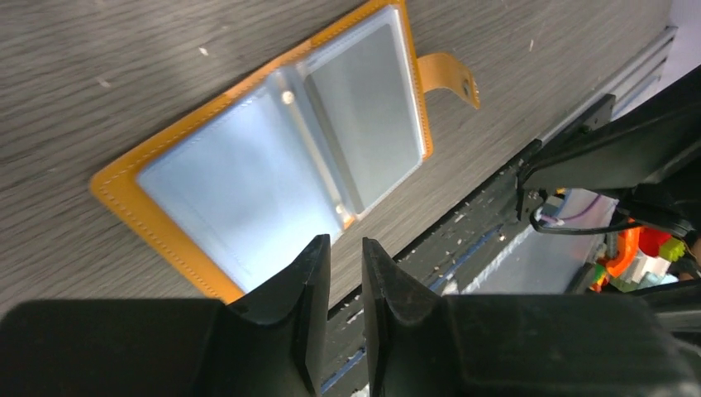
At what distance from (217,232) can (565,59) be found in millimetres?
336

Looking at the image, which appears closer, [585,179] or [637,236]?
[585,179]

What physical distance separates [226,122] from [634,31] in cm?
49.4

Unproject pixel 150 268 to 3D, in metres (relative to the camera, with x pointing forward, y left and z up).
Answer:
(0.148, 0.084, -0.029)

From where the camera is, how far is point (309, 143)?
0.166 m

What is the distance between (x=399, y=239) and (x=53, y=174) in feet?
0.659

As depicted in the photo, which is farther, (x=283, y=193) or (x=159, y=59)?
(x=283, y=193)

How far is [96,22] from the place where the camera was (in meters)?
0.108

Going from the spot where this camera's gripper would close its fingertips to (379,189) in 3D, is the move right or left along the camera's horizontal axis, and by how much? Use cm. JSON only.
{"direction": "right", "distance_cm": 2.0}

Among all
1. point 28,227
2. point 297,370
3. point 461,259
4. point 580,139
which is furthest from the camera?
point 461,259

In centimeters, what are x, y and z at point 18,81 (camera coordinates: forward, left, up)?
(10.2, 9.6, 3.4)

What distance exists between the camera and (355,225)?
224mm

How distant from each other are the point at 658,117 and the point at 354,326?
214mm

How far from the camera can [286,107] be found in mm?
153

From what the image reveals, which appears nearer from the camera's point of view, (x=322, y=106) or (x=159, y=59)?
(x=159, y=59)

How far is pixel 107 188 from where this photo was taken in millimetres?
124

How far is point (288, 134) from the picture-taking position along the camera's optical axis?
0.158m

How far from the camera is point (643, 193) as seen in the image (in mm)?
320

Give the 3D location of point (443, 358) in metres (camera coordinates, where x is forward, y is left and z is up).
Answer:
(0.035, -0.009, -0.016)

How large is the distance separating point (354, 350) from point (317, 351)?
0.641 feet

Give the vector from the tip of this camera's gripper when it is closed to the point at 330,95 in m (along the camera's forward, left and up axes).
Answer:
(0.013, 0.006, 0.066)

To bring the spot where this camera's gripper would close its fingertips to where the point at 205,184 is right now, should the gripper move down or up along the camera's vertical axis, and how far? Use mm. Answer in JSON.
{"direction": "up", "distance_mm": 24}

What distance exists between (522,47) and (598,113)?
204 millimetres

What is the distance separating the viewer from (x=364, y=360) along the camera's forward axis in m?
0.289

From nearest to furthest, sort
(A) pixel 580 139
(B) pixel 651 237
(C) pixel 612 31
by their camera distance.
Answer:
(A) pixel 580 139 < (C) pixel 612 31 < (B) pixel 651 237

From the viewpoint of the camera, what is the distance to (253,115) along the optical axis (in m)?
0.145

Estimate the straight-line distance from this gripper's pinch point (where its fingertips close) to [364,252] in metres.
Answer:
0.029
